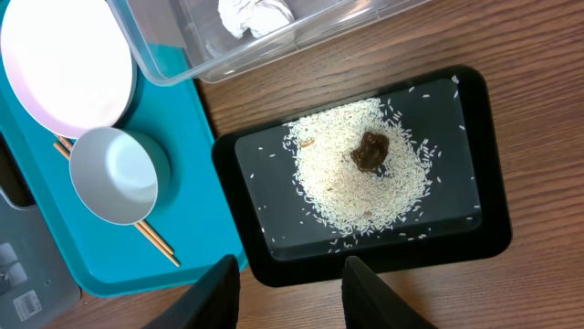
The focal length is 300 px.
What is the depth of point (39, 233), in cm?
43.6
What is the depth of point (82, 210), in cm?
42.9
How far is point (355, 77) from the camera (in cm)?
30.9
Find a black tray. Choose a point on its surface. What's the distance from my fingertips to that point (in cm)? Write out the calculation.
Where the fingertips would meet: at (288, 272), depth ≈ 9.5 cm
Black tray: at (293, 256), depth ≈ 37.3 cm
Ahead = object depth − fingertip depth = 37.3 − 9.5 = 27.8 cm
Right of the fingertips ≈ 0.5 cm
Down from the fingertips ≈ 8.2 cm
Distance = √(ahead² + right² + down²) = √(27.8² + 0.5² + 8.2²) = 29.0 cm
